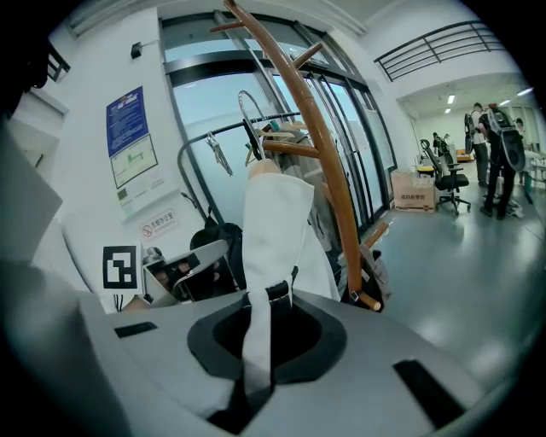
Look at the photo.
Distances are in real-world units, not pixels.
distance from the spot at (283, 250) to the spot at (341, 217) - 164 mm.
range delta the spot at (229, 203) minus the spot at (283, 250) - 879 mm.
more remote of the spot at (341, 217) and the spot at (235, 312) - The spot at (341, 217).
distance camera to the spot at (348, 154) - 1427 mm.
camera distance the spot at (206, 130) minus the spot at (380, 306) - 639 mm.
range the spot at (380, 306) to the spot at (206, 130) - 1414 mm.
